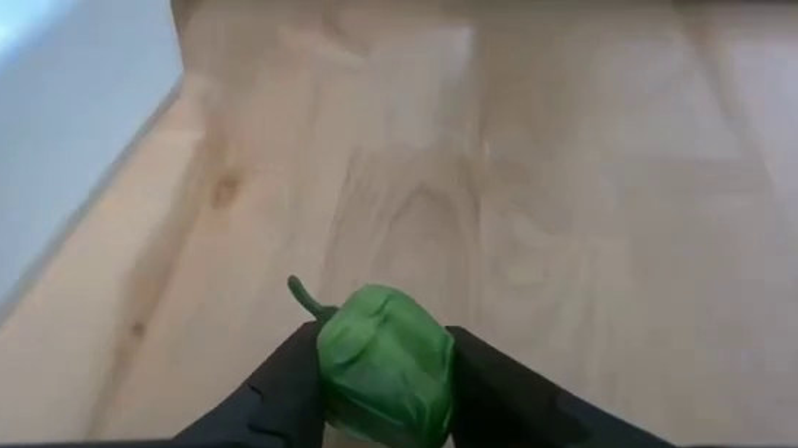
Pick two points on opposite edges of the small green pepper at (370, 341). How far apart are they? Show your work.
Physical span ≈ 3.1 cm
Opposite edges: (361, 438), (377, 283)
Span in pixels = √((377 - 361)² + (438 - 283)²) = 156 px
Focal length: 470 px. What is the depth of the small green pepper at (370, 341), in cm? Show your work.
Distance from the camera = focal length × physical span / span in pixels = 470 × 3.1 / 156 = 9.3 cm
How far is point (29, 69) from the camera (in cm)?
12.4
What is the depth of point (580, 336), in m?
0.128
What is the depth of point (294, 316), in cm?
13.5
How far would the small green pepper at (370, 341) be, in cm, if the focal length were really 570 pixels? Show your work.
Distance from the camera = focal length × physical span / span in pixels = 570 × 3.1 / 156 = 11.3 cm
